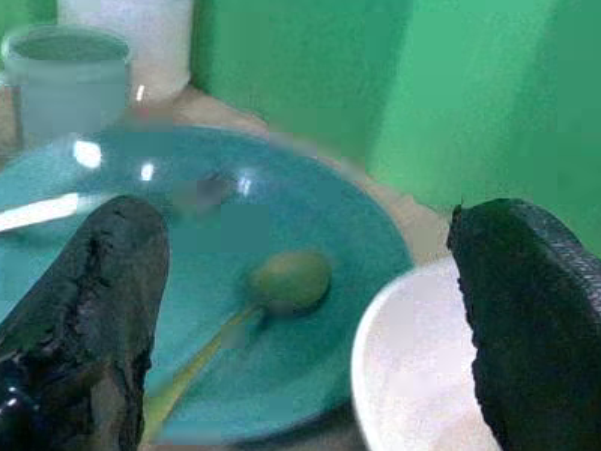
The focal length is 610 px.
Query: How far does pixel (169, 191) lie from the point of view of this shot?
Result: It's about 14.1 inches away.
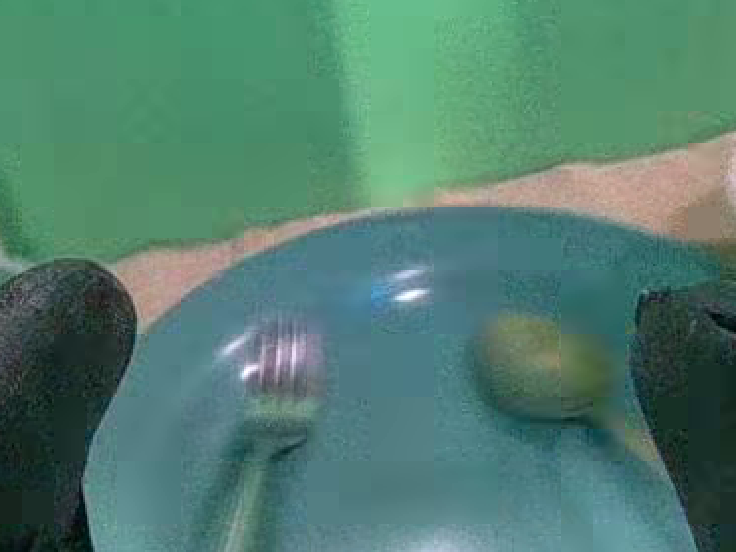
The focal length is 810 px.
Query: How far does pixel (348, 310) lie from the point of view of this shot?
Result: It's about 12.3 inches away.
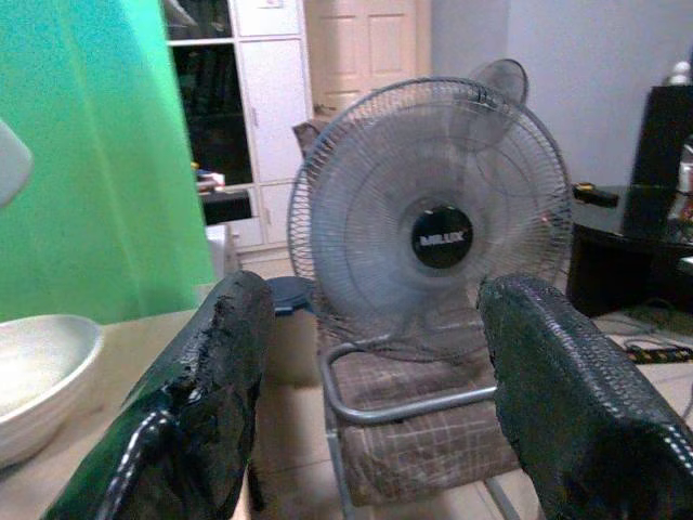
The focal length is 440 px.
Query: How far does pixel (353, 126) lie from the point of view of this shot?
Result: It's about 23.2 inches away.
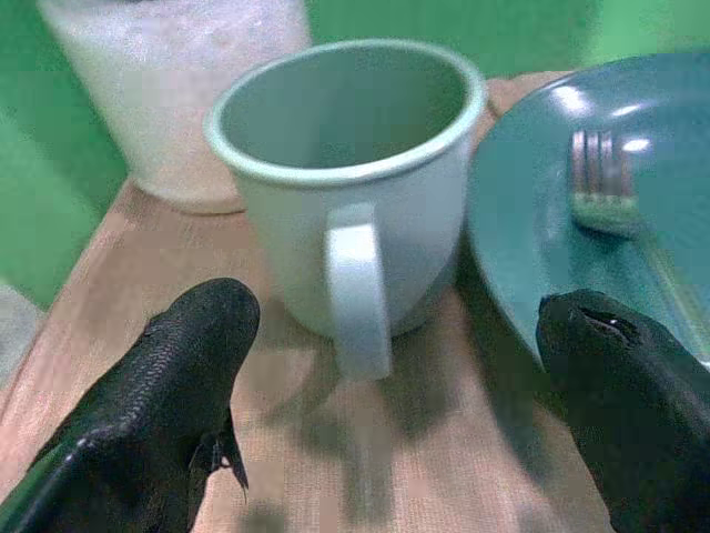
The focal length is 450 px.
Query: How far does pixel (124, 97) lie from the point of view of this shot?
Result: It's about 6.7 inches away.
